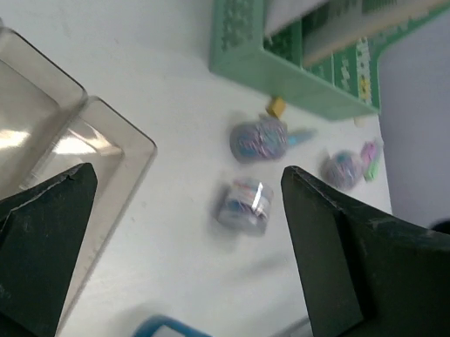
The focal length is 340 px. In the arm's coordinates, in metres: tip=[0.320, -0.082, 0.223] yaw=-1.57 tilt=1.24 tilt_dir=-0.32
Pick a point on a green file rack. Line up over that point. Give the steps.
Green file rack: pixel (242, 9)
Spot straight below the gripper: (39, 193)
Gap right in the image ≈ 0.200 m
Gap up in the image ≈ 0.236 m
Image right, in the arm's axes = (cos(yaw), sin(yaw)) = (cos(-1.57), sin(-1.57)) = (0.001, -1.000)
Image up, in the arm's axes = (-sin(yaw), cos(yaw)) = (1.000, 0.001)
Move = gap right × image right + gap up × image up = 0.200 × (0.001, -1.000) + 0.236 × (1.000, 0.001) = (0.236, -0.200) m
New position = tip + move = (0.320, -0.082) + (0.236, -0.200) = (0.556, -0.282) m
Length of the move = √(0.236² + (-0.200)²) = 0.309 m
Lined up before the move (within 0.02 m)? 0.309 ≥ 0.02, so no
